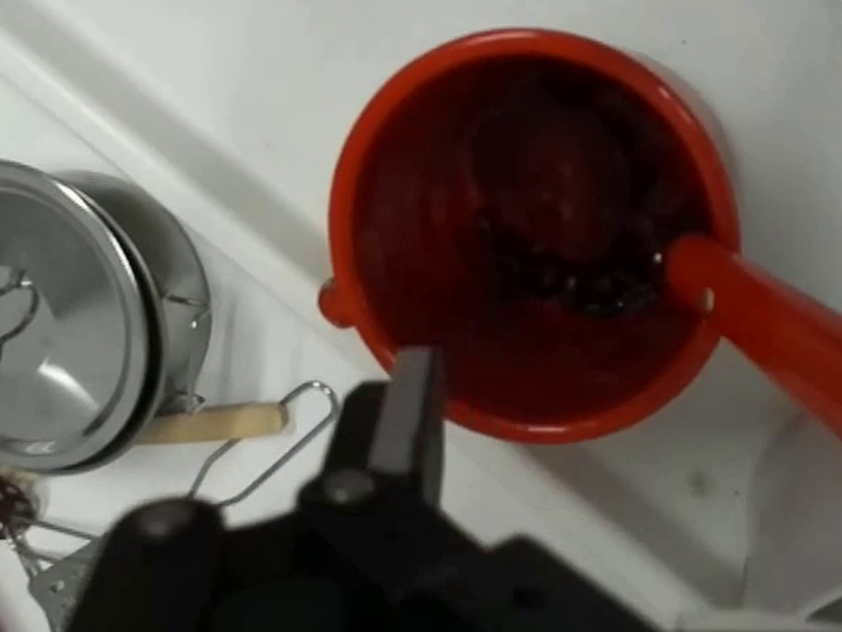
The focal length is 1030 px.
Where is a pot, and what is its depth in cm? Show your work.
Location: (42, 282)
Edge pixels: (19, 468), (63, 175)
Span in the image = √((63 − 19)² + (468 − 175)²) = 296 px
Physical span ≈ 9.0 cm
Distance from the camera = focal length × physical span ÷ span in the image = 1030 × 9.0 ÷ 296 = 31.3 cm
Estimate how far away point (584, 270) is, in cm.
27.8
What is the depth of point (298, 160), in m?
0.307
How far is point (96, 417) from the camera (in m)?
0.298
